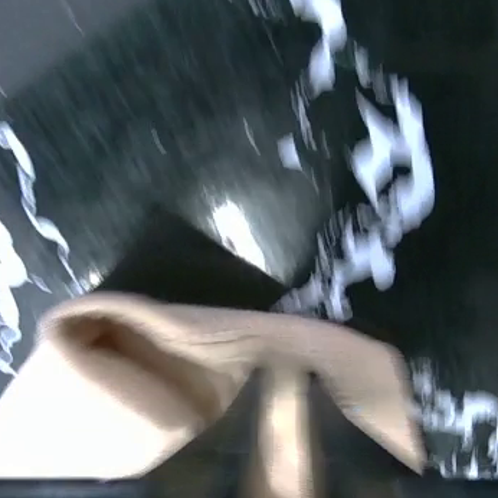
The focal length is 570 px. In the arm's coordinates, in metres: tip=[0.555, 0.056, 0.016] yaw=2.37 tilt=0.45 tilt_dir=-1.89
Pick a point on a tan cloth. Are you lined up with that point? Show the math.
Tan cloth: pixel (125, 376)
Where the gripper would land: (282, 384)
Gap right in the image ≈ -0.039 m
Gap up in the image ≈ 0.004 m
Image right, in the arm's axes = (cos(yaw), sin(yaw)) = (cos(2.37), sin(2.37)) = (-0.717, 0.697)
Image up, in the arm's axes = (-sin(yaw), cos(yaw)) = (-0.697, -0.717)
Move = gap right × image right + gap up × image up = -0.039 × (-0.717, 0.697) + 0.004 × (-0.697, -0.717) = (0.025, -0.030) m
New position = tip + move = (0.555, 0.056) + (0.025, -0.030) = (0.580, 0.026) m
Distance to move = √(0.025² + (-0.030)²) = 0.039 m
Lined up (within 0.02 m)? 0.039 ≥ 0.02, so no
